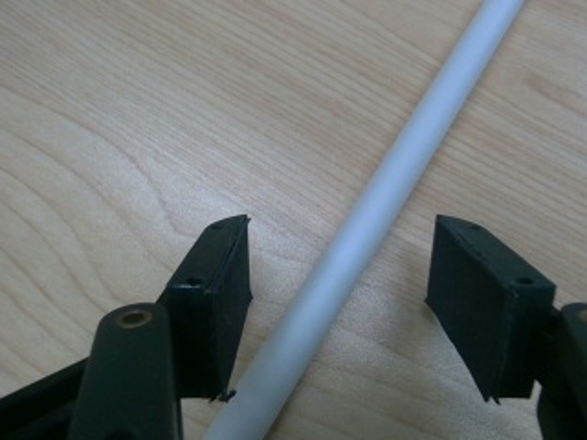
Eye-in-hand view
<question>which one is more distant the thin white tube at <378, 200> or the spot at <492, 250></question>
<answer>The thin white tube at <378, 200>.</answer>
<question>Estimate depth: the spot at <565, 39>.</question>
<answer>~139 millimetres.</answer>
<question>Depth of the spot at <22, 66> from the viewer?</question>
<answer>~138 millimetres.</answer>
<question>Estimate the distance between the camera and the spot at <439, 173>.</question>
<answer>~123 millimetres.</answer>
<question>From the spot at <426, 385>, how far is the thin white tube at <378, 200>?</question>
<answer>~51 millimetres.</answer>
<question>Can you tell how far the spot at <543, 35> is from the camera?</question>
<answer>~140 millimetres.</answer>
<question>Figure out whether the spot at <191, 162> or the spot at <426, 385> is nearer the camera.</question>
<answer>The spot at <426, 385>.</answer>
